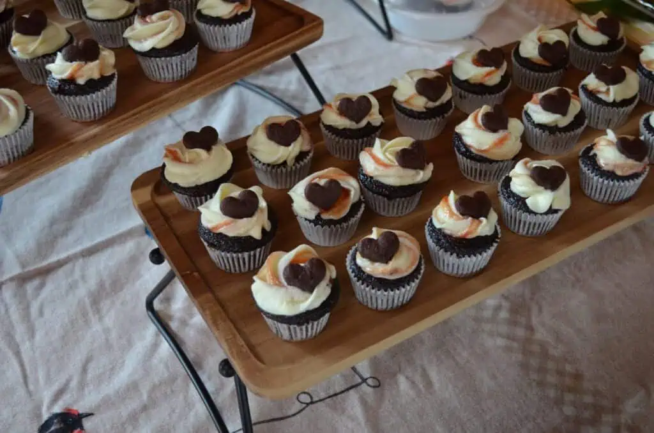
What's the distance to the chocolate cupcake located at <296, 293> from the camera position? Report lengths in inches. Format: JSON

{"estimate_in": 20.7}

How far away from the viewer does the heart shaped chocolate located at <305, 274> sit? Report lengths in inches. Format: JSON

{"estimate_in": 20.6}

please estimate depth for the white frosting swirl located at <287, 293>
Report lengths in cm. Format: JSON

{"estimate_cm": 52.5}

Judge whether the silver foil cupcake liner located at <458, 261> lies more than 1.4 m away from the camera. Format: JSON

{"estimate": false}

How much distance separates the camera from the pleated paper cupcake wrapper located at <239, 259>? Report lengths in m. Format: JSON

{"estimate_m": 0.562}

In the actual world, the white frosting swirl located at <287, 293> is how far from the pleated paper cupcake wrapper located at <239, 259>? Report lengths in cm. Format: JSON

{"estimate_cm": 5.0}

